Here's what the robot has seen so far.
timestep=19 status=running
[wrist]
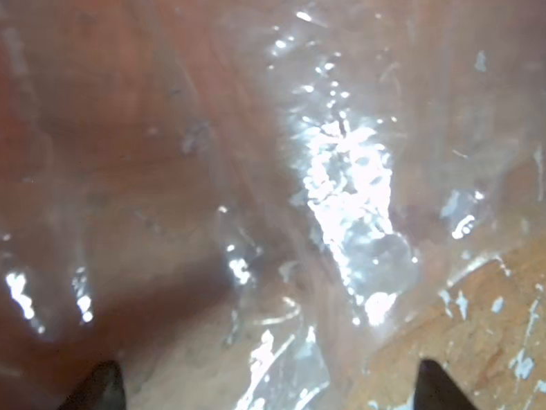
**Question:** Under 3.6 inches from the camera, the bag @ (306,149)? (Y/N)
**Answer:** N

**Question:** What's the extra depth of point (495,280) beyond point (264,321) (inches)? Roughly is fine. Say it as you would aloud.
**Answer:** two inches

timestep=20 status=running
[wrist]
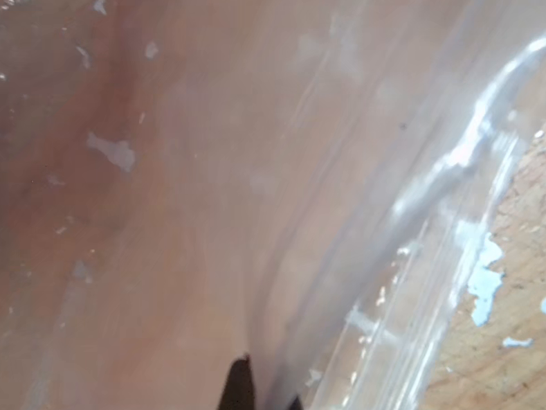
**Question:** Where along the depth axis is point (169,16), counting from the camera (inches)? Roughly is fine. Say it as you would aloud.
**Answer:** six inches

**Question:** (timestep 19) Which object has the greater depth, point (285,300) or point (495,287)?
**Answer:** point (495,287)

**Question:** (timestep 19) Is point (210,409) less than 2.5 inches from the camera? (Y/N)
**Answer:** N

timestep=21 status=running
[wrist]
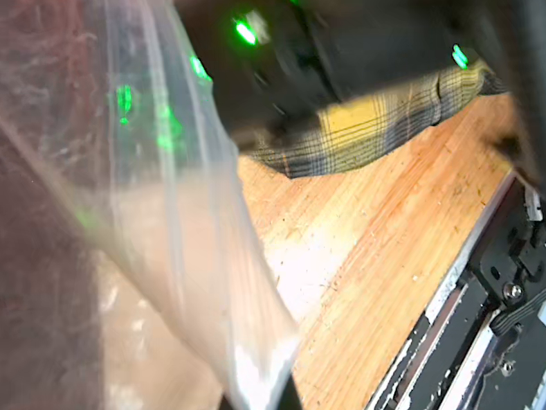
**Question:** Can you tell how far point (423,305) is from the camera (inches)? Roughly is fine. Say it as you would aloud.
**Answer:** fourteen inches

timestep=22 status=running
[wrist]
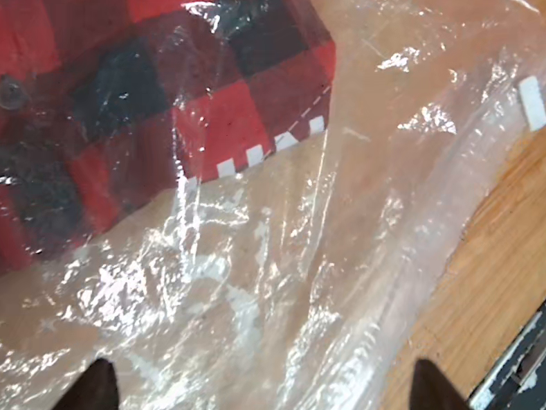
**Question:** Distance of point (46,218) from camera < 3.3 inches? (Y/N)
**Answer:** N

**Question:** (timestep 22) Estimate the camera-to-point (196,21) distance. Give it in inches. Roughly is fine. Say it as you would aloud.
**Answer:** seven inches

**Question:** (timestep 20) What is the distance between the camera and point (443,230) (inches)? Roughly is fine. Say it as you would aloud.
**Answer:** seven inches

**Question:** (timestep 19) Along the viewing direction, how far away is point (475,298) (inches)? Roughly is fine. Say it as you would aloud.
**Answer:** seven inches

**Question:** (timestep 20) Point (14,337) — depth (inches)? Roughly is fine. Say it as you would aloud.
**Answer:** seven inches

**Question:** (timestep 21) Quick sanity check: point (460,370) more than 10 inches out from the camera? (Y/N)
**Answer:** Y

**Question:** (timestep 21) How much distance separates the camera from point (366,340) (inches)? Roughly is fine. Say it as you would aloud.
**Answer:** thirteen inches

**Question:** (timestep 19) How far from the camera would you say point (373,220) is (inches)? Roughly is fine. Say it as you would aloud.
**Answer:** five inches

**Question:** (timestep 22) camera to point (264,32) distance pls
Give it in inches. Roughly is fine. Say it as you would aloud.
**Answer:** eight inches

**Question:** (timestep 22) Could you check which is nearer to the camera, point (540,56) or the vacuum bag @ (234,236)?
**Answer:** the vacuum bag @ (234,236)

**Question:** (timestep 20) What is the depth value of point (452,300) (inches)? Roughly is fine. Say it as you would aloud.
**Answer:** seven inches

